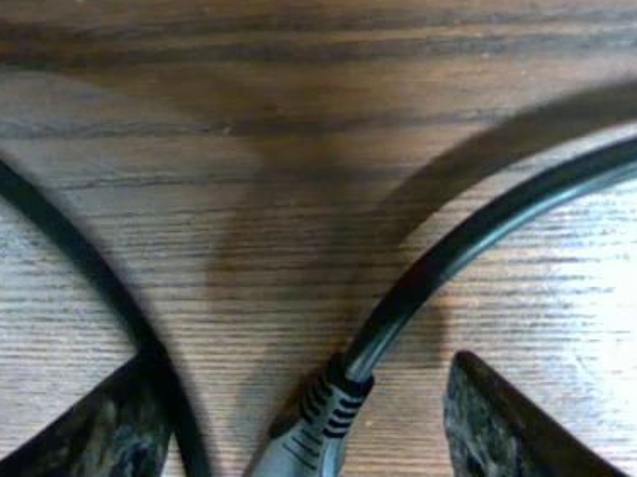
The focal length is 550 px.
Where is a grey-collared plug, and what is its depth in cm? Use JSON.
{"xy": [301, 457], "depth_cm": 10.5}
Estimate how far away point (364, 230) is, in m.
0.092
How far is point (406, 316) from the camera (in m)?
0.095
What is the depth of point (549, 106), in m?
0.081
